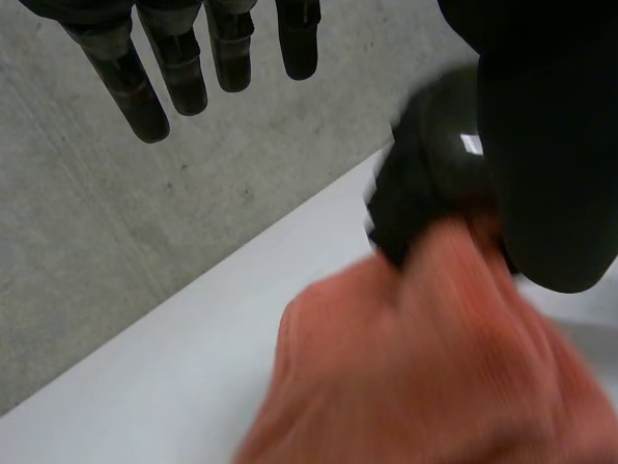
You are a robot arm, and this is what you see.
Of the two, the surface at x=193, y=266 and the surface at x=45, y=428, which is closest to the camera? the surface at x=45, y=428
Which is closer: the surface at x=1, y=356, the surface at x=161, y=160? the surface at x=1, y=356
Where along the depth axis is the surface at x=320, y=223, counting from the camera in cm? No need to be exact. about 65 centimeters
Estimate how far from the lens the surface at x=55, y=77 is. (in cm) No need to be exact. about 55 centimeters
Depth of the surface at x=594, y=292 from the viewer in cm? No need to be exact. about 29 centimeters
